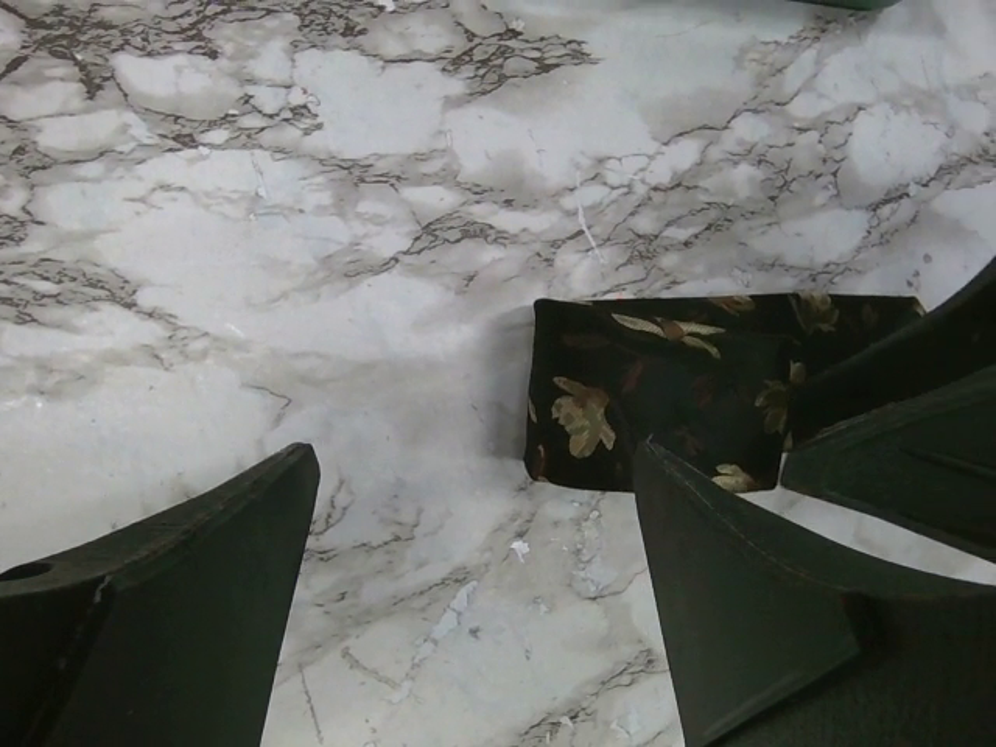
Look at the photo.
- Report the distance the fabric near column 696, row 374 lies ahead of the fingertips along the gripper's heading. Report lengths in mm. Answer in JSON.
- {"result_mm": 50}
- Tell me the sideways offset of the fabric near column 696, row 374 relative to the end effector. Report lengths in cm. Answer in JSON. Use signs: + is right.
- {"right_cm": 7.1}
